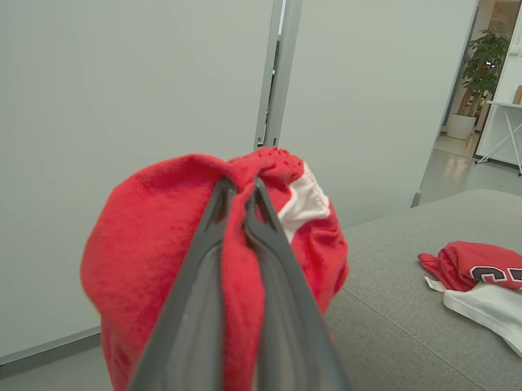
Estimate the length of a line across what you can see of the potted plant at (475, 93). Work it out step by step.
Real size ≈ 157.4 cm
Edge pixels: (463, 139), (493, 28)
Size in the image = sqrt((493 - 463)^2 + (139 - 28)^2) = 115 px
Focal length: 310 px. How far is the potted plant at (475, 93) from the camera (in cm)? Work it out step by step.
Distance = focal length * real size / size in the image = 310 * 157.4 / 115 = 424.3 cm
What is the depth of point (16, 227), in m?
0.516
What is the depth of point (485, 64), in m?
4.000
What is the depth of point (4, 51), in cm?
43.1
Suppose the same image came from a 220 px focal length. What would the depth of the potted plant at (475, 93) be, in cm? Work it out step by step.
Distance = focal length * real size / size in the image = 220 * 157.4 / 115 = 301.1 cm
